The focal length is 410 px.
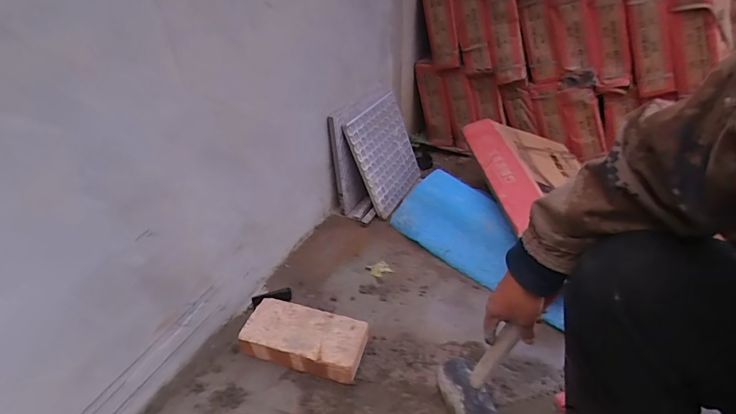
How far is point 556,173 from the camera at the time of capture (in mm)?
1225

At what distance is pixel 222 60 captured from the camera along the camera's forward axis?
26.52 inches

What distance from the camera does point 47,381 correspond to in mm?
581

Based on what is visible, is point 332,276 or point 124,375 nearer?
point 124,375

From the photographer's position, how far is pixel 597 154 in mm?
1323

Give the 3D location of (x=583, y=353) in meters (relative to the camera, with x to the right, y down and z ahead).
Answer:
(0.240, 0.163, 0.459)

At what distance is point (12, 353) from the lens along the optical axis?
53.3 centimetres

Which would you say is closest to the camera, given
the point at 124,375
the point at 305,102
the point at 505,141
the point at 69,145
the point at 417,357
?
the point at 69,145

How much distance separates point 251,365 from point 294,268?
0.846 feet

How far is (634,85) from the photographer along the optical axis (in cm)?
121.1

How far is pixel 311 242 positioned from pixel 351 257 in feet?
0.372

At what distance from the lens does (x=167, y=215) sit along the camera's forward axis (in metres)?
0.676

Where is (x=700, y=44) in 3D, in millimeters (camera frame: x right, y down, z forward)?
(872, -427, 1080)

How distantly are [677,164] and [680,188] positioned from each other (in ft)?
0.063

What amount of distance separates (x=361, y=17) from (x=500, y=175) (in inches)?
21.51

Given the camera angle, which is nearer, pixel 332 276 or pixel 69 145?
pixel 69 145

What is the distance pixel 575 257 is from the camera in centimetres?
48.4

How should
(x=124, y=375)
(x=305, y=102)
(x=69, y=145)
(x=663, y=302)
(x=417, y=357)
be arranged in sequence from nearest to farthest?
(x=663, y=302) < (x=69, y=145) < (x=124, y=375) < (x=417, y=357) < (x=305, y=102)

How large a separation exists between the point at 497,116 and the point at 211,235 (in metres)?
1.065

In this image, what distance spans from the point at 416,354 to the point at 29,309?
63.6 cm

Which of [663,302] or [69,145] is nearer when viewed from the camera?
[663,302]

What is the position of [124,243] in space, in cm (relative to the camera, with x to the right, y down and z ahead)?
(-37.0, 5.5, 62.5)

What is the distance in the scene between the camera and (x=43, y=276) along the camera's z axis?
0.545 metres
